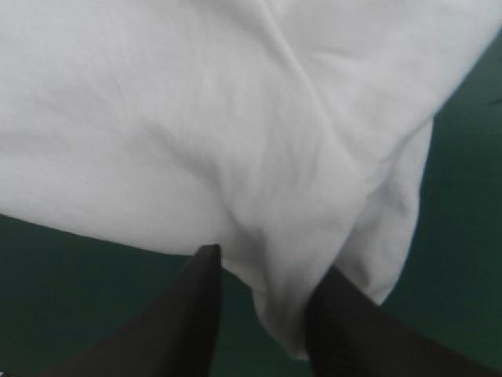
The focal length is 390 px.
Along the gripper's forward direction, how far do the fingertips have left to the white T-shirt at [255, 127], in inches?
0.7 in.
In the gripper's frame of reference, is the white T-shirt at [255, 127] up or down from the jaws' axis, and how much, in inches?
Up 1.7 in.
